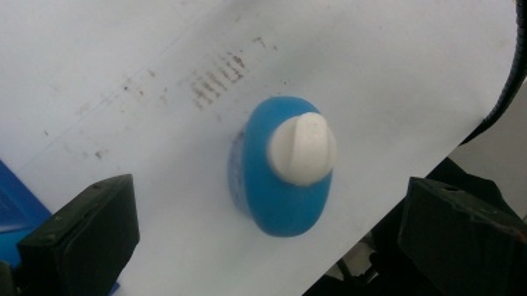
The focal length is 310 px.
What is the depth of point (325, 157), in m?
0.140
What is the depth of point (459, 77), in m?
0.359
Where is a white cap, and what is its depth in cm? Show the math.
Location: (302, 149)
Edges: (271, 166), (332, 135)
Apparent span = √((332 - 271)² + (166 - 135)²) = 68 px
Real span ≈ 3.2 cm
Depth = focal length × real span / apparent span = 310 × 3.2 / 68 = 14.6 cm
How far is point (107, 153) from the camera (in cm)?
31.9
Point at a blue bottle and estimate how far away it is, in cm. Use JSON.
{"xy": [283, 150], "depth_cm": 14.1}
